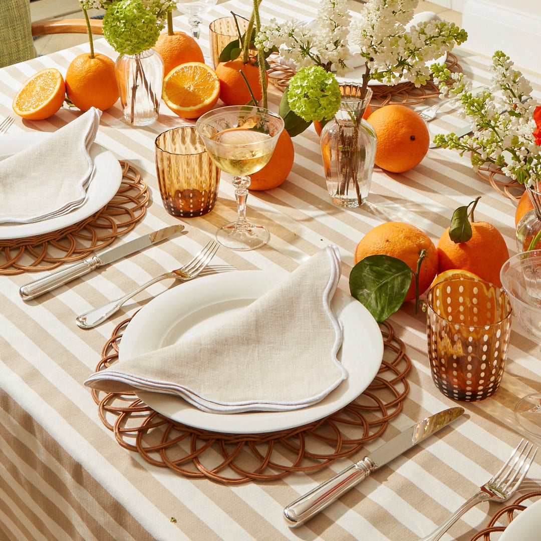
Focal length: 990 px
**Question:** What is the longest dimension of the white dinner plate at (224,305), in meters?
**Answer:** ~0.274m

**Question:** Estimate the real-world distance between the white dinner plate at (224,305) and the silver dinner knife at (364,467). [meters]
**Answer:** ~0.271m

